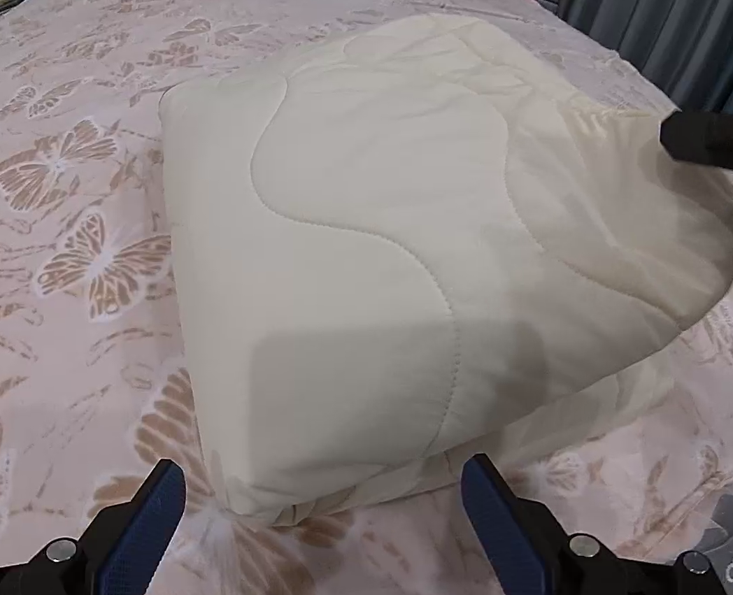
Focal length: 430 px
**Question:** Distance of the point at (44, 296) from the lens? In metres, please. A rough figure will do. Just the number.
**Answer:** 0.22

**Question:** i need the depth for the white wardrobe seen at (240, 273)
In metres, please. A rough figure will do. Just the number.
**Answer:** Not in the image.

